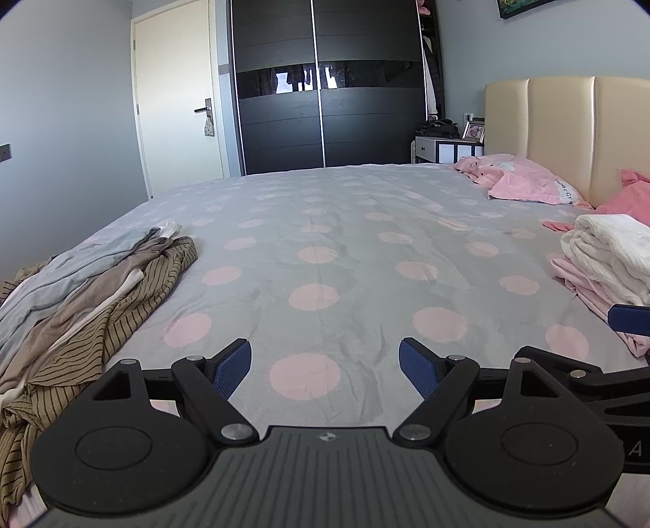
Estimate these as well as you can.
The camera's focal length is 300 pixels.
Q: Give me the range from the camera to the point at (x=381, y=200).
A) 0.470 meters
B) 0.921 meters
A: B) 0.921 meters
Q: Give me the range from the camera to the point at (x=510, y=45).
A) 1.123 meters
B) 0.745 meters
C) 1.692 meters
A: A) 1.123 meters
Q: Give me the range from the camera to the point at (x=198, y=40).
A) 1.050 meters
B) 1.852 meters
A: B) 1.852 meters
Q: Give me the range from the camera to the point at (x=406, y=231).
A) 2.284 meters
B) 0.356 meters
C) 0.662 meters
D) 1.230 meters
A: C) 0.662 meters
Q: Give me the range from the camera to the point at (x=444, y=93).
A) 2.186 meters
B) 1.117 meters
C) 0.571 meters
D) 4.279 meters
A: A) 2.186 meters
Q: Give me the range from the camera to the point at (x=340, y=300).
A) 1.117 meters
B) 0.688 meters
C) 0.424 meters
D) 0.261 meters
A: C) 0.424 meters
